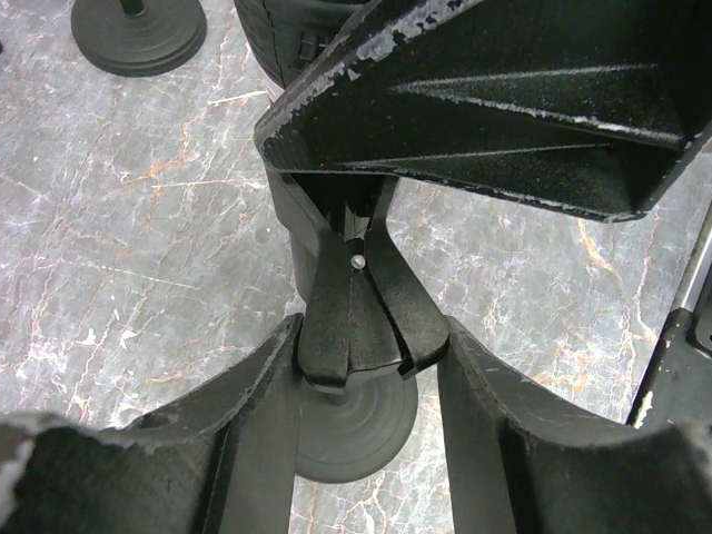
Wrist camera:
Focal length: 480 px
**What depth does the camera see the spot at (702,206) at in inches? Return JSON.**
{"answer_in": 15.9}

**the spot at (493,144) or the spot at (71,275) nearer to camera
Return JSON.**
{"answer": "spot at (493,144)"}

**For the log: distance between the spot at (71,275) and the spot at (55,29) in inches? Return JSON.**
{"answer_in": 9.2}

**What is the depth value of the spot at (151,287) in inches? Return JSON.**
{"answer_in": 13.8}

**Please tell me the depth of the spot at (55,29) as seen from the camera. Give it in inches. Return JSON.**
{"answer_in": 16.8}

